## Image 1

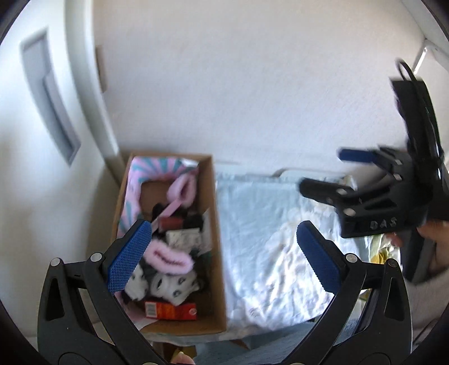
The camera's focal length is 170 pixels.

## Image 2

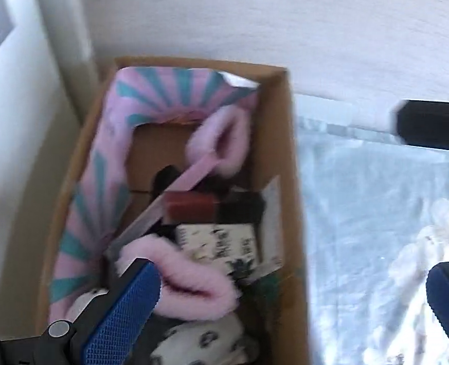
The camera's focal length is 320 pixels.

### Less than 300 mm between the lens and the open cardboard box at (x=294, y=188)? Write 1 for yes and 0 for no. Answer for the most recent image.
1

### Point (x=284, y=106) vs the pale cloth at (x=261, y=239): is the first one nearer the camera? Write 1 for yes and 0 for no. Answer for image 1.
1

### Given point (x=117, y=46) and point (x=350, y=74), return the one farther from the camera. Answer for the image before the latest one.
point (x=350, y=74)

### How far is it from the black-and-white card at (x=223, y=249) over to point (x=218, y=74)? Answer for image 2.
159 mm

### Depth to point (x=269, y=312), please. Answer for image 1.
278 mm

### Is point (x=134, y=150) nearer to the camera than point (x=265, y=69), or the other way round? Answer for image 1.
point (x=265, y=69)

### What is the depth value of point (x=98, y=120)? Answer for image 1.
252 mm

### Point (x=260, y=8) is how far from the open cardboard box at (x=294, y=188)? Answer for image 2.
176 mm

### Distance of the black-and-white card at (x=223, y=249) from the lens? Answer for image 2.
248 mm

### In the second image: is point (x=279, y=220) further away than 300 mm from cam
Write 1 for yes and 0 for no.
0

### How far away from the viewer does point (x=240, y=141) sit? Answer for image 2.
301 mm

